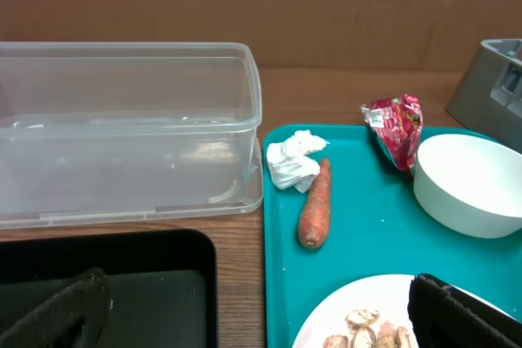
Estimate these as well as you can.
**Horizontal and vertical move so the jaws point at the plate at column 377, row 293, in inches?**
right 3.5 in, then down 4.4 in

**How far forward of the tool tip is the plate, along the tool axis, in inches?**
4.0 in

